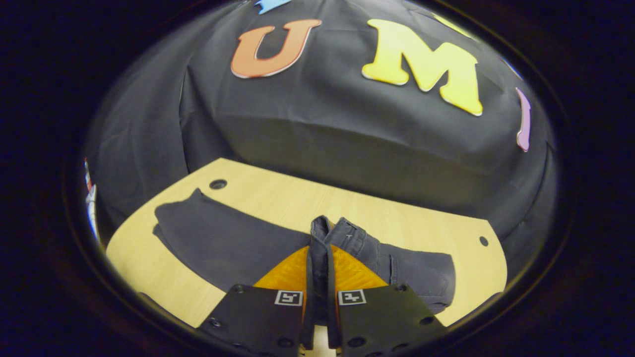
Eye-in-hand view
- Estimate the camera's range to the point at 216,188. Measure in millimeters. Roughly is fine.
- 379 mm.
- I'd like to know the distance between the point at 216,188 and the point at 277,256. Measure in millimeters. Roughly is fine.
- 292 mm.
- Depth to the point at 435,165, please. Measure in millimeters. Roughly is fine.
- 360 mm.
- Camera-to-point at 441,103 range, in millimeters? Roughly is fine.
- 273 mm.
